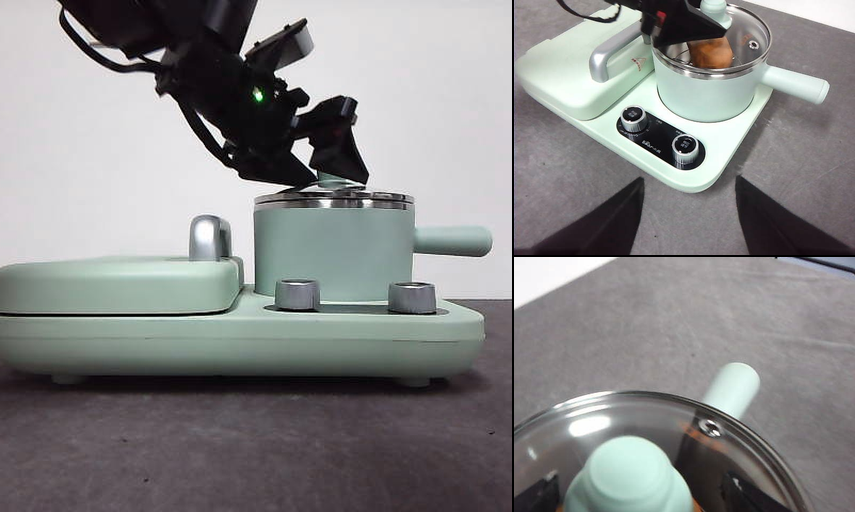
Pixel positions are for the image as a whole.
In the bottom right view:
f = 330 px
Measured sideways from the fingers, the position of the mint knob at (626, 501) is 0.2 inches to the left.
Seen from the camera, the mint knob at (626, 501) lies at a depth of 4.1 inches.
